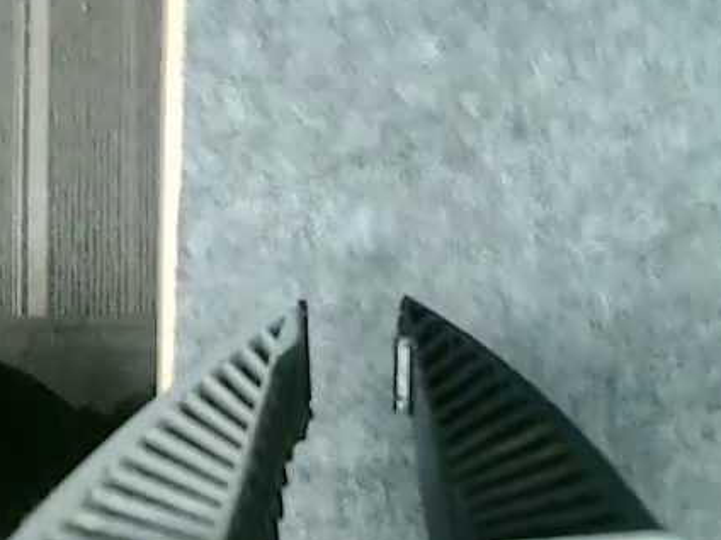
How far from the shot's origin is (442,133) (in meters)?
0.18

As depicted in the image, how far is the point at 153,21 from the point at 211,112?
883 millimetres

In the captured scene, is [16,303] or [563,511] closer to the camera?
[563,511]

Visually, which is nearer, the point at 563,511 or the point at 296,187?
the point at 563,511

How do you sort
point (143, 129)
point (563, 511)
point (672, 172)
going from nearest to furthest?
point (563, 511) → point (672, 172) → point (143, 129)

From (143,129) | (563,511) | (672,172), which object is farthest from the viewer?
(143,129)

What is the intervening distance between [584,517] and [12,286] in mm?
1086

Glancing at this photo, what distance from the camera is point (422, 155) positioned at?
181 millimetres

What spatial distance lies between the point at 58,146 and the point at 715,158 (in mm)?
972

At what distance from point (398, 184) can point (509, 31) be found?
4.4cm

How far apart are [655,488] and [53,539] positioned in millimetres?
151

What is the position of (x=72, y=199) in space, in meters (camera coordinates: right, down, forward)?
(-0.381, -0.094, 1.031)

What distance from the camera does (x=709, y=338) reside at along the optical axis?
0.617 ft

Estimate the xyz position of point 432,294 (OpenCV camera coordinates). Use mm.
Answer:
(17, 6, 185)

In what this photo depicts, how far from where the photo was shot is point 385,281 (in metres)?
0.18

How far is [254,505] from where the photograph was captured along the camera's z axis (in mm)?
98

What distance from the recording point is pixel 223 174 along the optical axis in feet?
0.60

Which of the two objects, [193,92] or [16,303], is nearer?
[193,92]

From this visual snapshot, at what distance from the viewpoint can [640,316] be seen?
18.4 centimetres

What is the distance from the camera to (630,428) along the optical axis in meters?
0.19

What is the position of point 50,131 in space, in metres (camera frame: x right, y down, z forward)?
(-0.406, -0.181, 1.014)

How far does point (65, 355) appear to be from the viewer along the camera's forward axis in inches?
42.23

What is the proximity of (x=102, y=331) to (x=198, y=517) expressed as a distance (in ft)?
3.39
